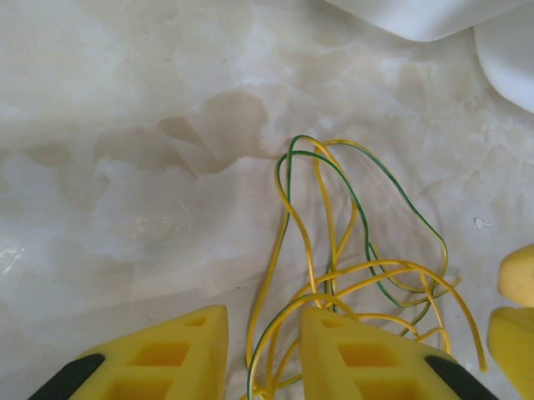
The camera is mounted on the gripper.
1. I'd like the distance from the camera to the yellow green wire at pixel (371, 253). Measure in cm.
14.4 centimetres
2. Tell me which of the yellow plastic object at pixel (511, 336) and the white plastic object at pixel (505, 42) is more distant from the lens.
the white plastic object
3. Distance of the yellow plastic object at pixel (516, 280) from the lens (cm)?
11.1 centimetres
